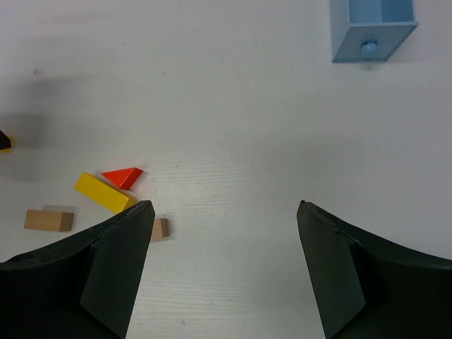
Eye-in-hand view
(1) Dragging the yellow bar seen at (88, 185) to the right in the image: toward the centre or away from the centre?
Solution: Toward the centre.
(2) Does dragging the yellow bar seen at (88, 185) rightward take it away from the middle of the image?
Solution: No.
